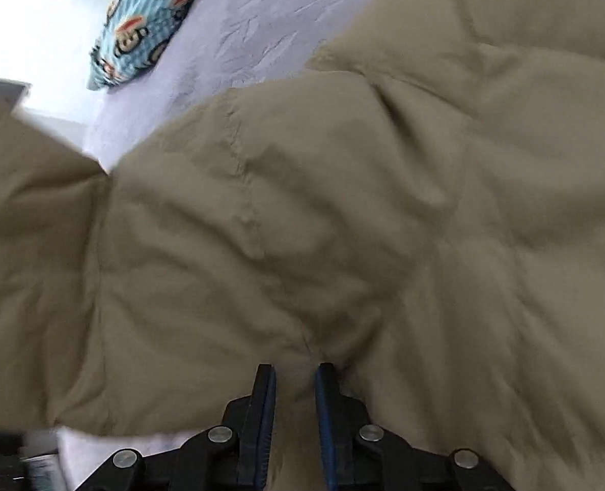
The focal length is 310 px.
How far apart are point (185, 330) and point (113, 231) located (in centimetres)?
8.2

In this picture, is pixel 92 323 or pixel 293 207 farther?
pixel 92 323

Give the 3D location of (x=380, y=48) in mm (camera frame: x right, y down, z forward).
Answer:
(38, -99, 131)

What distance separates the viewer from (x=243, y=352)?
125mm

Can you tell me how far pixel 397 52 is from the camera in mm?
126

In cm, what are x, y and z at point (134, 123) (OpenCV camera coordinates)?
(-21.9, -17.2, 35.6)

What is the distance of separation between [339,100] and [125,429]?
0.655ft

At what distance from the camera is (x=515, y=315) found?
0.08 meters

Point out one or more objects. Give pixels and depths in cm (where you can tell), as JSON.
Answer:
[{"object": "beige padded jacket", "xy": [480, 213], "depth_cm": 9.7}, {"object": "blue monkey-print cloth", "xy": [144, 25]}]

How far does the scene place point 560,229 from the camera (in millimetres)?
77

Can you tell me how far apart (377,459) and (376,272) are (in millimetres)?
65

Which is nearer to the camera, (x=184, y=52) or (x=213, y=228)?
(x=213, y=228)

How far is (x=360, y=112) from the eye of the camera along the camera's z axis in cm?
12.3

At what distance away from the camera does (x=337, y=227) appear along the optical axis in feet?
0.39

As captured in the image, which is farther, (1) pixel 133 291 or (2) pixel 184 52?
(2) pixel 184 52

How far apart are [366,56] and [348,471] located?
0.547 ft

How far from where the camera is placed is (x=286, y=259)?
0.13 m

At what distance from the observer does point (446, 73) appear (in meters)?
0.11
